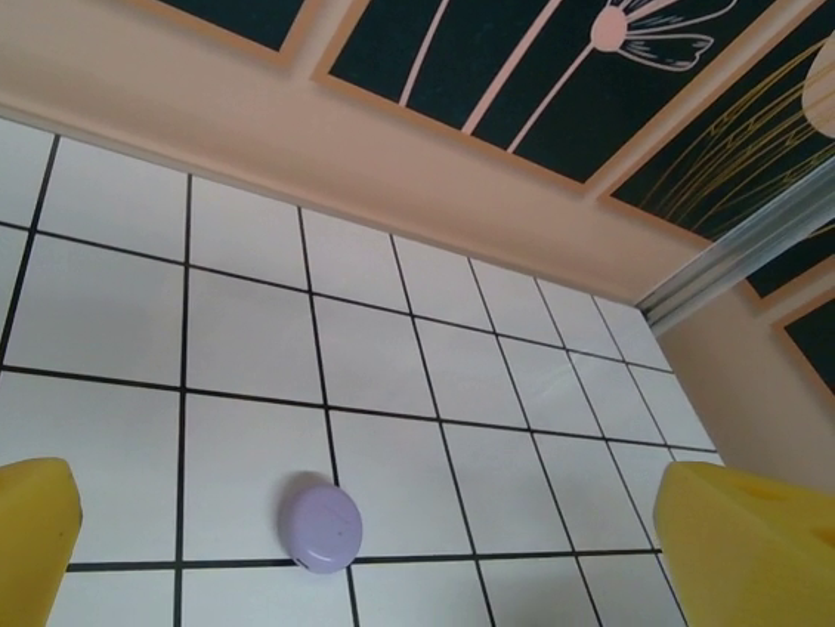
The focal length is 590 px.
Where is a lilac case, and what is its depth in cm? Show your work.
Location: (321, 524)
Endpoints: (306, 488), (337, 570)
Size in the image = sqrt((337 - 306)**2 + (570 - 488)**2) = 88 px
Physical size ~ 4.7 cm
Distance = focal length * physical size / size in the image = 590 * 4.7 / 88 = 31.5 cm
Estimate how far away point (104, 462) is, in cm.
30.7
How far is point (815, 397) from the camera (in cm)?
64.1
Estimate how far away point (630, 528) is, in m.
0.490
